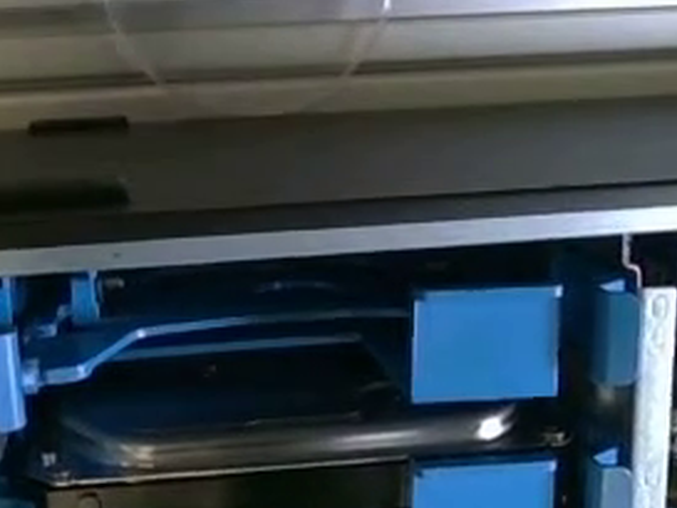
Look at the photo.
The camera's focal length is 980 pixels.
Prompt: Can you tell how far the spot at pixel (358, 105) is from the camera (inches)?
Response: 12.8

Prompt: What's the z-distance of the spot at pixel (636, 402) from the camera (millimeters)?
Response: 182

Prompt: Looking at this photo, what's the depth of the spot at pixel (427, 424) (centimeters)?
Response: 18.3

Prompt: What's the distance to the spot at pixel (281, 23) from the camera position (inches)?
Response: 12.4

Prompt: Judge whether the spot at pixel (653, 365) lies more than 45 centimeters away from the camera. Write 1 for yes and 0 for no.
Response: 0

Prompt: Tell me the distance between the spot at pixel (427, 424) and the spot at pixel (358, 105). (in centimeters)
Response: 16.3

